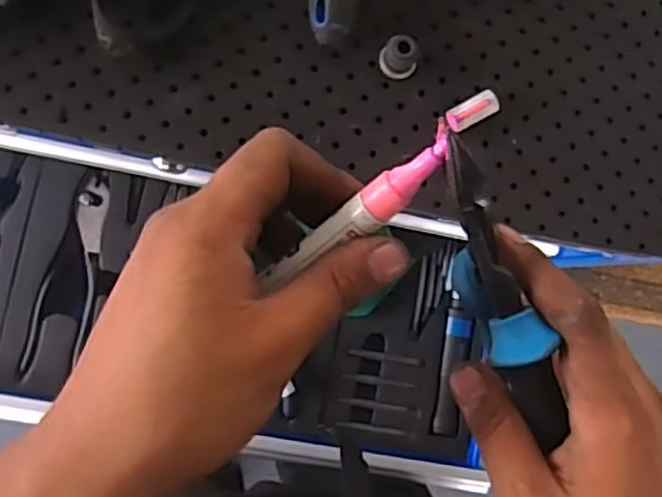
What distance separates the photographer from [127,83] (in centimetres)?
41.1

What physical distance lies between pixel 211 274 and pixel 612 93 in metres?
0.329

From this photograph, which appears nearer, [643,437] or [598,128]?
[643,437]

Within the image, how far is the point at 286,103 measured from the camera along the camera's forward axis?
0.421 m

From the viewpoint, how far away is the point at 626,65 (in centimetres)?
44.4

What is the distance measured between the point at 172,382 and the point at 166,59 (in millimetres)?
250

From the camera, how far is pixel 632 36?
1.462ft

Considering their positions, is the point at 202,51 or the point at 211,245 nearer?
the point at 211,245

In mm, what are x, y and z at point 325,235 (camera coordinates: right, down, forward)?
(-1, -5, 261)

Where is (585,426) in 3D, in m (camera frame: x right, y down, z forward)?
(0.095, 0.065, 0.259)

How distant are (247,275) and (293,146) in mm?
49

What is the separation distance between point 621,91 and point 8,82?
1.227ft

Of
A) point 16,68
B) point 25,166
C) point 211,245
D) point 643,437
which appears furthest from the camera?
point 25,166

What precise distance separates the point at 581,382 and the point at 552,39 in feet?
0.864

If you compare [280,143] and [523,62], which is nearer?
[280,143]

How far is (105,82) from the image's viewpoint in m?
0.409

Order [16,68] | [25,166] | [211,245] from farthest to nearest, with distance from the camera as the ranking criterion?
[25,166], [16,68], [211,245]

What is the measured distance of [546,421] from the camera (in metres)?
0.281

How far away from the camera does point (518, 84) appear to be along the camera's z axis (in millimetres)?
433

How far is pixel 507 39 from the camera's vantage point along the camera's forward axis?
17.16 inches

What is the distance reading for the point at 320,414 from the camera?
64.3 centimetres

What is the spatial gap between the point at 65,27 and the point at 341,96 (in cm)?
16.5

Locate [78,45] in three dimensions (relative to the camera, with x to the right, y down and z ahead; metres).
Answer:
(-0.147, -0.120, 0.412)
